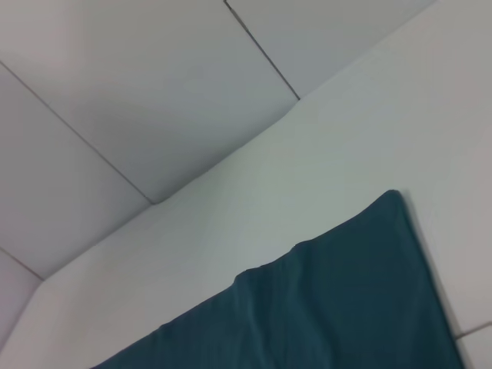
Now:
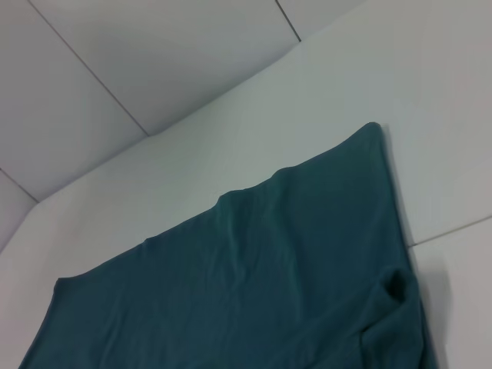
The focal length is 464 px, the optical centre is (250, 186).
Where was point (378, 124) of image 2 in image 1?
[398, 192]
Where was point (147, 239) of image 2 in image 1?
[161, 326]
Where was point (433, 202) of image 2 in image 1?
[476, 284]
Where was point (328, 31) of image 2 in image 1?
[327, 88]
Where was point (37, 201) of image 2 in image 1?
[42, 278]
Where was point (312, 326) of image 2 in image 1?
out of view
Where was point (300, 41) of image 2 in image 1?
[299, 99]
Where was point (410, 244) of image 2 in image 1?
[458, 335]
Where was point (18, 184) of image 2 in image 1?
[21, 263]
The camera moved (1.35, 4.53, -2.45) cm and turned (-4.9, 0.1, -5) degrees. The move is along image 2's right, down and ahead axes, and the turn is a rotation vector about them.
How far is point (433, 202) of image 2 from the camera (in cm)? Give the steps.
Match in image 1: (476, 284)
Lens distortion: small
Corrected for the turn = (476, 284) rotated by (4.9, -0.1, 5) degrees = (464, 262)
Parallax in y = 262 - 202 = 60 px
Pixels from centre = 262 - 186 = 76 px
Depth = (focal length * move down - pixels from centre * move ahead) / parallax = (464 * 4.53 - 76 * (-2.45)) / 60 = (2101.92 - (-186.2)) / 60 = 2288.12 / 60 = 38.1 cm
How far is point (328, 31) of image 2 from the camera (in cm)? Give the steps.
Match in image 1: (327, 88)
Lens distortion: small
Corrected for the turn = (327, 88) rotated by (4.9, -0.1, 5) degrees = (338, 53)
Parallax in y = 53 - 31 = 22 px
Pixels from centre = 53 - 186 = -133 px
Depth = (focal length * move down - pixels from centre * move ahead) / parallax = (464 * 4.53 - (-133) * (-2.45)) / 22 = (2101.92 - 325.85) / 22 = 1776.07 / 22 = 80.7 cm
